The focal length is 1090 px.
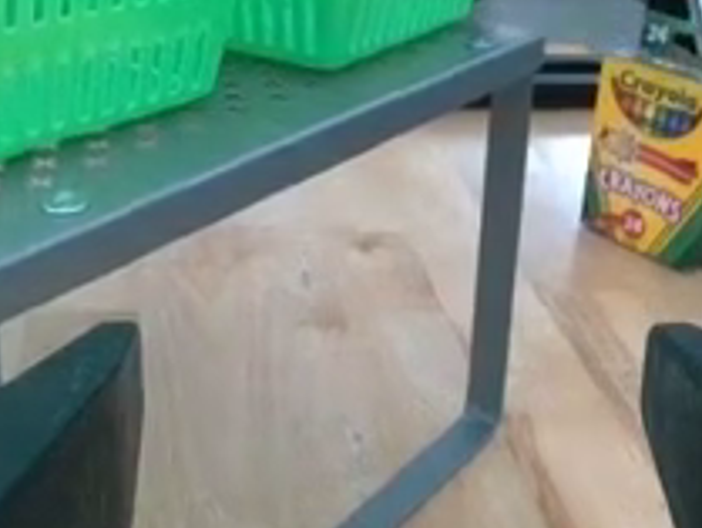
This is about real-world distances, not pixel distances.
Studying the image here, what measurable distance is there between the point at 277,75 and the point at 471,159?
0.40 m

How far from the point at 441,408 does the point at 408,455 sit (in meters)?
0.03

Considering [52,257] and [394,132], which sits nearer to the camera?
[52,257]

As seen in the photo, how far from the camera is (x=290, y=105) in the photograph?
0.931 feet

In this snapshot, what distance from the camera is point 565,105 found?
2.634 ft

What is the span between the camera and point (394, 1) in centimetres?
31.4

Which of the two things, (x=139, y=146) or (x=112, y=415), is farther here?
(x=139, y=146)

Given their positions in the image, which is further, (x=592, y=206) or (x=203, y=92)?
(x=592, y=206)

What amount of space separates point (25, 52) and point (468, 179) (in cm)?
45.4

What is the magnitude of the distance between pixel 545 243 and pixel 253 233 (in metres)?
0.15

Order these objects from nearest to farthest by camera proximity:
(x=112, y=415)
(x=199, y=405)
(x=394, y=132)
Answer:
1. (x=112, y=415)
2. (x=394, y=132)
3. (x=199, y=405)

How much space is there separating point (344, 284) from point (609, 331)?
0.12 metres

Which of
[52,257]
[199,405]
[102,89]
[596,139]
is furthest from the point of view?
[596,139]

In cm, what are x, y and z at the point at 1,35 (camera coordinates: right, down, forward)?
(-7.3, -4.8, 22.2)

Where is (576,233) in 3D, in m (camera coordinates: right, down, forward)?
(0.121, -0.017, 0.595)

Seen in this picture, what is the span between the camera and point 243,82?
0.30m

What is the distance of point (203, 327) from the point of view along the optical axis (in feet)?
1.60

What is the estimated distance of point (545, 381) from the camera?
458mm

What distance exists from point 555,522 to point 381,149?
359 millimetres

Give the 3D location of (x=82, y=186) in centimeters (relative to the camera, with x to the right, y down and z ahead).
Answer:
(-5.8, -1.7, 22.9)

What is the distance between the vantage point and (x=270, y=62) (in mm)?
312

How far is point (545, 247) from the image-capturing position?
57.6cm

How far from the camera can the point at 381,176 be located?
65.9 centimetres
